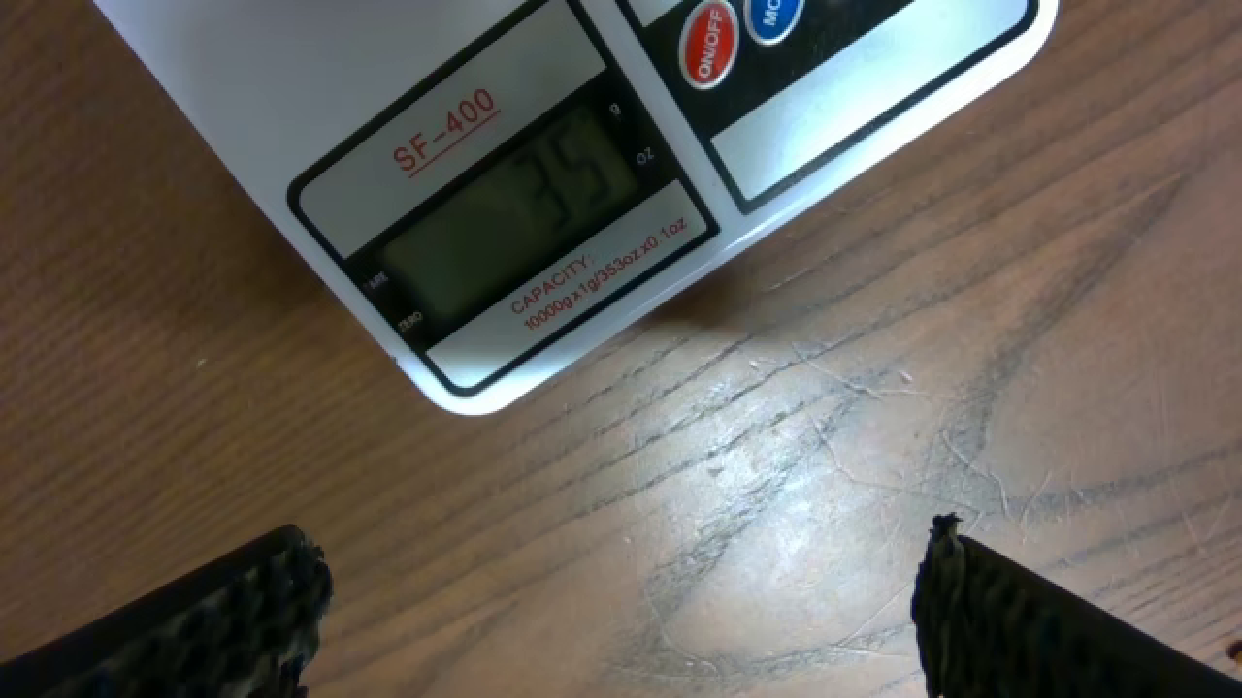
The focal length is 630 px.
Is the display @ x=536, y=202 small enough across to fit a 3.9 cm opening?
Yes
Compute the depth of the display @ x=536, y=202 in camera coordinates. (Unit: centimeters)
12.5
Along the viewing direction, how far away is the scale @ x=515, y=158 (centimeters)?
12.2
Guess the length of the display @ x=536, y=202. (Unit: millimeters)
51
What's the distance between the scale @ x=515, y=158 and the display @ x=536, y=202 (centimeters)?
0.9
